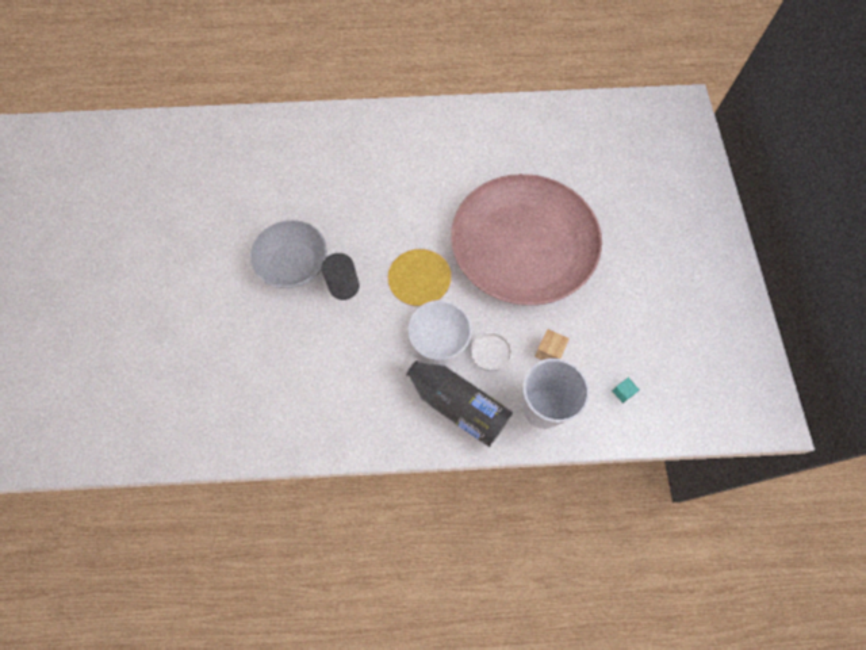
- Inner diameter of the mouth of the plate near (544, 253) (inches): 9
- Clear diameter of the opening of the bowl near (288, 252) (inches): 5
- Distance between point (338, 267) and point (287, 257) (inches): 5
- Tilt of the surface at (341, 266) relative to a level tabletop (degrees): 0
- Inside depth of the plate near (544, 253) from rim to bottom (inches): 1
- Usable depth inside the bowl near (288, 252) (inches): 1
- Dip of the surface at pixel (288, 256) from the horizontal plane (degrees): 0
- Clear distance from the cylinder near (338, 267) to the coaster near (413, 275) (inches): 2
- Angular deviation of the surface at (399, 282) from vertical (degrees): 90
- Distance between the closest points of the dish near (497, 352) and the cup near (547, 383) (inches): 2
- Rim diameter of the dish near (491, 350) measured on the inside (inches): 2
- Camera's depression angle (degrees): 67
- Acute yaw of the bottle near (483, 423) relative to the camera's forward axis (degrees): 53
